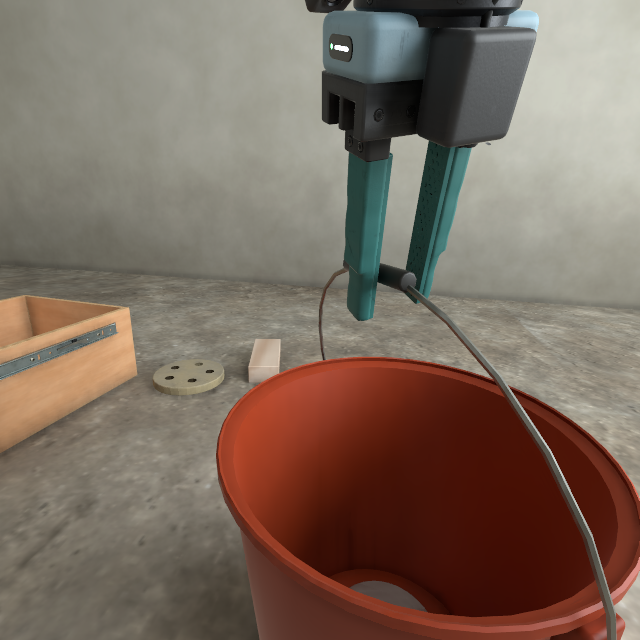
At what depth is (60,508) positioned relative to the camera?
533 mm

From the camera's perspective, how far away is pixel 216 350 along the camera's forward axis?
1.122 metres

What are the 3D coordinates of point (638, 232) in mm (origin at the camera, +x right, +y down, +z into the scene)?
(1464, -402, 1697)

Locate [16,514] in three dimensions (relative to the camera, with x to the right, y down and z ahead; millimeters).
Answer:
(-428, 274, 521)

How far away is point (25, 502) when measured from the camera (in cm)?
54.2

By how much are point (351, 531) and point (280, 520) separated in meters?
0.117

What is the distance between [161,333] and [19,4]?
2066mm

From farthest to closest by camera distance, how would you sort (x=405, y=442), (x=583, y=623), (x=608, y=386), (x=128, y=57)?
1. (x=128, y=57)
2. (x=608, y=386)
3. (x=405, y=442)
4. (x=583, y=623)

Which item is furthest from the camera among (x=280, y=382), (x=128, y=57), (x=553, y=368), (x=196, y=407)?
(x=128, y=57)

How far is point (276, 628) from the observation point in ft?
0.730

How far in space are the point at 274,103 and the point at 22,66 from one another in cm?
142.7

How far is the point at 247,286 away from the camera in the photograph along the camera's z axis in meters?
2.001

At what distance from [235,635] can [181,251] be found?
2.024 metres

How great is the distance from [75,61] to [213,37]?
782 mm

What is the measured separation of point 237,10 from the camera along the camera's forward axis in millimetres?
1735

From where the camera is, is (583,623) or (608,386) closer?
(583,623)

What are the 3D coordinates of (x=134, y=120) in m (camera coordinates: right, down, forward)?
(-0.989, -1.064, 1.969)

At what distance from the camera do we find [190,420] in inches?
29.86

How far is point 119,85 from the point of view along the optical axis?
1931 mm

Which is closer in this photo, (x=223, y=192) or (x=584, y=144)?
(x=584, y=144)

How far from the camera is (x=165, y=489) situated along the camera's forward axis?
0.575 meters

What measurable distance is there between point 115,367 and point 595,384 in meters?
1.223

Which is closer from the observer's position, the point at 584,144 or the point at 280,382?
the point at 280,382
